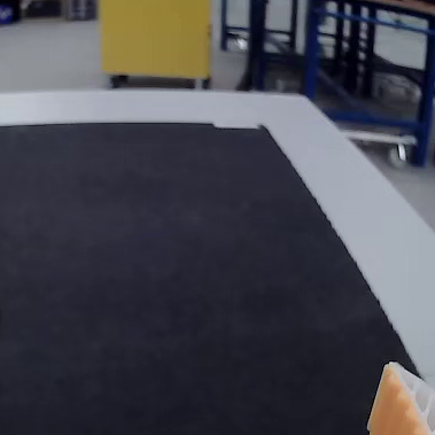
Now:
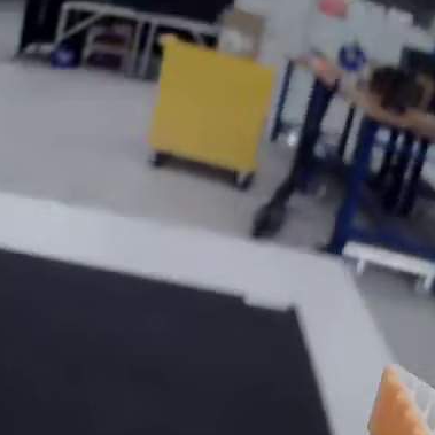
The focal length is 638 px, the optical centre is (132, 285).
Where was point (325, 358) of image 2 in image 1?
[306, 158]
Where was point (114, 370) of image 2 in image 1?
[91, 189]
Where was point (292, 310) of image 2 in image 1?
[262, 127]
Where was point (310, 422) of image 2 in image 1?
[304, 204]
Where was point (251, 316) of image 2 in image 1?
[223, 134]
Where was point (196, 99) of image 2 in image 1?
[138, 19]
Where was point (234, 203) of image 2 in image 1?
hidden
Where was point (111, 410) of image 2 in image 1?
[94, 218]
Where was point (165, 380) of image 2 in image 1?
[145, 189]
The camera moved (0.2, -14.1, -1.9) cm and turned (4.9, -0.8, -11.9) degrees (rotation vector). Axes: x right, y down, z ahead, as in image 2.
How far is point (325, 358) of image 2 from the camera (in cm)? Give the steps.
Same point in image 1: (306, 158)
Lens distortion: too large to triangulate
Estimated depth ≈ 78.9 cm
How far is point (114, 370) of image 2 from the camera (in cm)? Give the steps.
Same point in image 1: (91, 189)
Lens distortion: small
Without the rotation = (91, 189) rotated by (-4.9, 0.8, 11.9) degrees = (115, 238)
Disparity in y = 238 − 370 = -132 px
Pixels from centre = 238 − 285 = -47 px
Depth = (focal length × move down − pixels from centre × move ahead) / disparity = (638 × (-14.1) − (-47) × (-1.9)) / (-132) = (-8995.8 − 89.3) / (-132) = -9085.1 / (-132) = 68.8 cm
